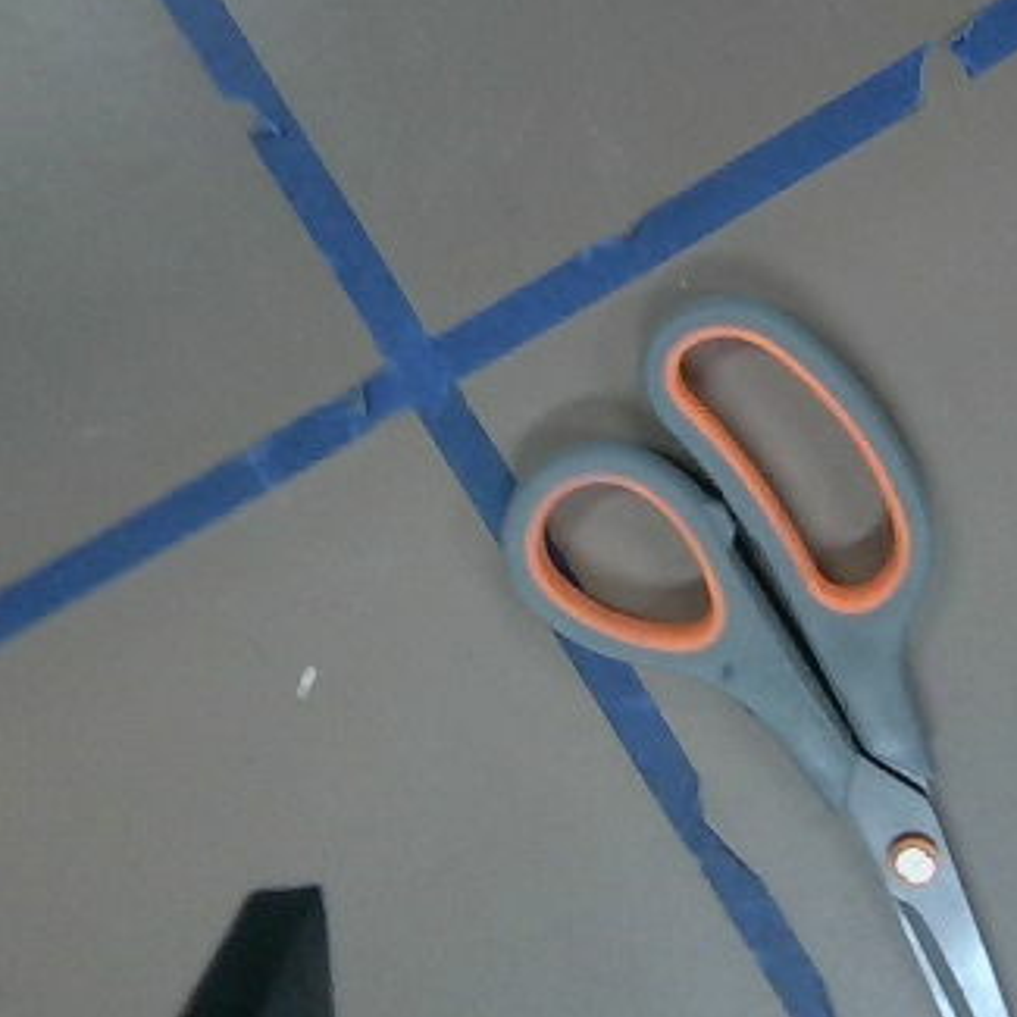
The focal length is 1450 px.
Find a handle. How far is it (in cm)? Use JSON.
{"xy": [852, 624], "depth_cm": 27.9}
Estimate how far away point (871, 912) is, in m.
0.296
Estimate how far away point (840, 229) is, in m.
0.272
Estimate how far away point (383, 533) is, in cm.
28.8
